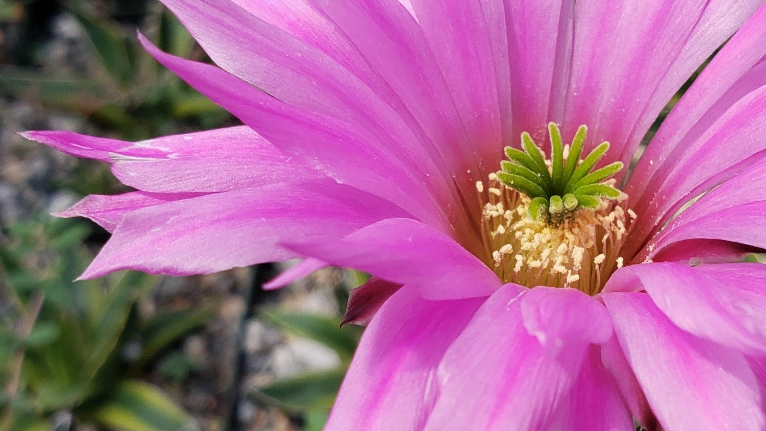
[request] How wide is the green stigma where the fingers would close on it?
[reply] Probably around 1 cm.
